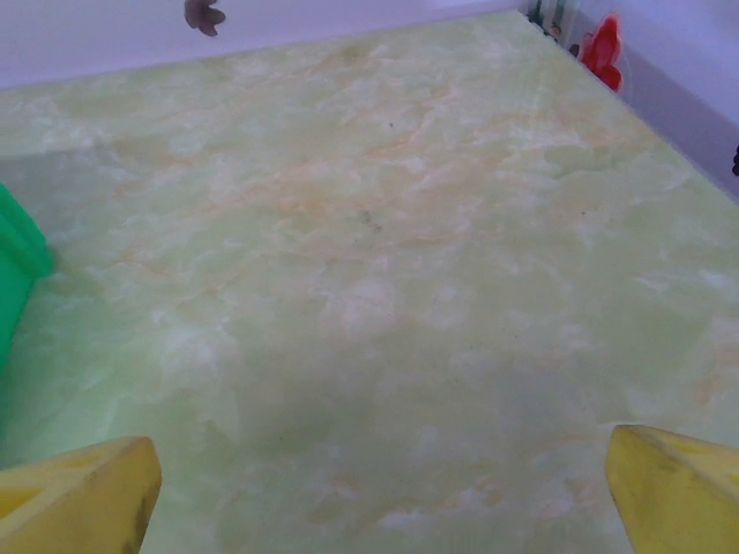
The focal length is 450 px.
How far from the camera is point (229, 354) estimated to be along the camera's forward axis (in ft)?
0.62

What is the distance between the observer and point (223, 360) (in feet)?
0.61

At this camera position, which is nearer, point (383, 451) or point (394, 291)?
point (383, 451)

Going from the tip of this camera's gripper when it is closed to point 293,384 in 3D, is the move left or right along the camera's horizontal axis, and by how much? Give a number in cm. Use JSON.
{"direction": "left", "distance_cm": 3.3}

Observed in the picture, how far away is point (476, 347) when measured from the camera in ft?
0.61

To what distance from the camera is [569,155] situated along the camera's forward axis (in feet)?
0.86

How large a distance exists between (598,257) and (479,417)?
10.2 cm

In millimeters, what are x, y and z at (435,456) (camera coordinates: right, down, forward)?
(22, 63, 159)

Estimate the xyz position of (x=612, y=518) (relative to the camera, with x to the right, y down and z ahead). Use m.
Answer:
(0.078, 0.078, 0.144)

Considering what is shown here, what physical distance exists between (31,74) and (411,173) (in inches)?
13.79

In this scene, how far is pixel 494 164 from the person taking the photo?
260 mm

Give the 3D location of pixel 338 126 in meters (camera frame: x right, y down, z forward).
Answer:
(-0.022, -0.098, 0.292)

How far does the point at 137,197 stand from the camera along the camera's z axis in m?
0.26

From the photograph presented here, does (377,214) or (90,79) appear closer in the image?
(377,214)

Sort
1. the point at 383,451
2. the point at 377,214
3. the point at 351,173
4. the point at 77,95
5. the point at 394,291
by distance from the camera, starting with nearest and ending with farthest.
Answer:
1. the point at 383,451
2. the point at 394,291
3. the point at 377,214
4. the point at 351,173
5. the point at 77,95

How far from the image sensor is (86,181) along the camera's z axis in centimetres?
26.9

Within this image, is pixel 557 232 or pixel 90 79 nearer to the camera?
pixel 557 232

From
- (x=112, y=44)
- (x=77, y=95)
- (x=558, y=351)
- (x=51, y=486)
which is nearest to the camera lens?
(x=51, y=486)

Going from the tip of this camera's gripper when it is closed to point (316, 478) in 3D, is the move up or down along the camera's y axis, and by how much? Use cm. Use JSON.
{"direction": "down", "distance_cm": 3.4}

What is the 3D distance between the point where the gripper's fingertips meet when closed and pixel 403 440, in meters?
0.07

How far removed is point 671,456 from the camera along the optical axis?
7.4cm

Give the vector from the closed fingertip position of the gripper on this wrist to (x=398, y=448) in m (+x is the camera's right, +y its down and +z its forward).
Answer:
(0.008, 0.025, 0.069)

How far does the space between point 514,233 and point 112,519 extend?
0.650 ft

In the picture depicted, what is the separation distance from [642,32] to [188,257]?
38.1 centimetres

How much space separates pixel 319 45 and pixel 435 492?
34.7 centimetres

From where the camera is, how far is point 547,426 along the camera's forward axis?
164mm

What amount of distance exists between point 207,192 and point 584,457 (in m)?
0.23
